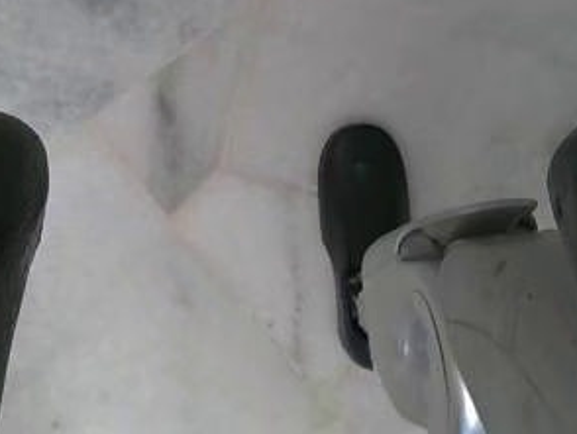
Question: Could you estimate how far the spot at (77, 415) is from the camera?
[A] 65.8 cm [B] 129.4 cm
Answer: A

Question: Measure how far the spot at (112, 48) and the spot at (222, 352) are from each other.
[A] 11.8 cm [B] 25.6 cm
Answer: B

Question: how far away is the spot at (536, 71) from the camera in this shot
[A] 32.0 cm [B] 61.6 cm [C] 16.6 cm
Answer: B

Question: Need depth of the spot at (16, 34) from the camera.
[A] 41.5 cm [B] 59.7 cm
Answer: B

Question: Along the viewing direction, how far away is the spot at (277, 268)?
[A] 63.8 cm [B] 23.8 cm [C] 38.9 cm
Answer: A

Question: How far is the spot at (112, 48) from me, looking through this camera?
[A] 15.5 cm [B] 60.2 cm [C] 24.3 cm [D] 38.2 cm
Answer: B

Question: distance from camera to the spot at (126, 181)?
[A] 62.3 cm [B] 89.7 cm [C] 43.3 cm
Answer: A

